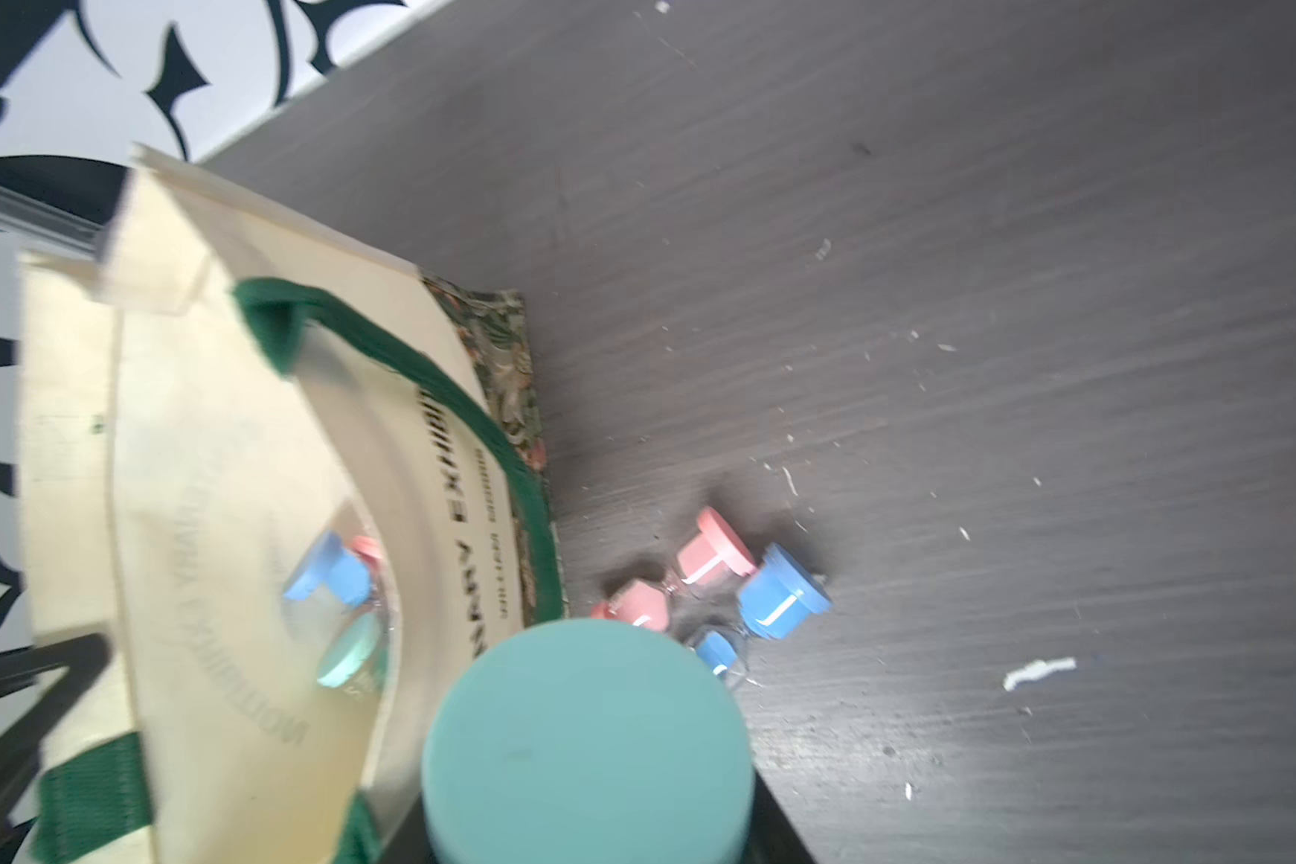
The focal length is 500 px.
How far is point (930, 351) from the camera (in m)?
0.288
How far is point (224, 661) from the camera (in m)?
0.270
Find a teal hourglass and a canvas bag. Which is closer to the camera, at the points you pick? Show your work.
Teal hourglass: pixel (587, 762), depth: about 6.3 cm
Canvas bag: pixel (222, 464), depth: about 28.8 cm
Comparison: 6.3 < 28.8
Closer: teal hourglass
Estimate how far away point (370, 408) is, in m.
0.186
